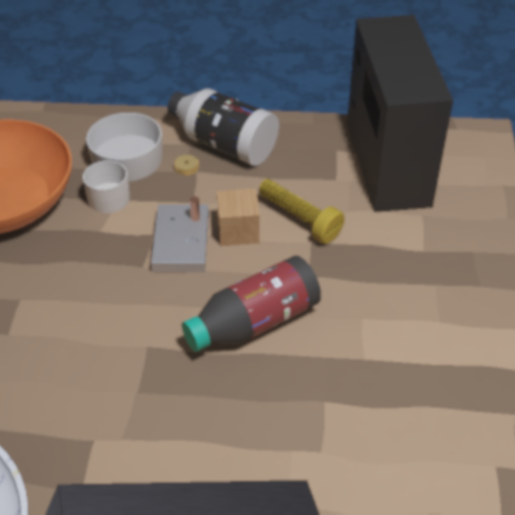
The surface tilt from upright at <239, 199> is 90 degrees.
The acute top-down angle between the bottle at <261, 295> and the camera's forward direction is 57 degrees.
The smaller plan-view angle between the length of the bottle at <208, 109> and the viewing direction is 56 degrees.
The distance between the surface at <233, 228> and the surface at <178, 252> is 6cm.
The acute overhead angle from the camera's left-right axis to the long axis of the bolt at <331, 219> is 43 degrees.
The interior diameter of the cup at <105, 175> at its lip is 5cm.
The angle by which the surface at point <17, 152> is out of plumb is 45 degrees.
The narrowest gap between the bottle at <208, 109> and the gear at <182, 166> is 2cm.
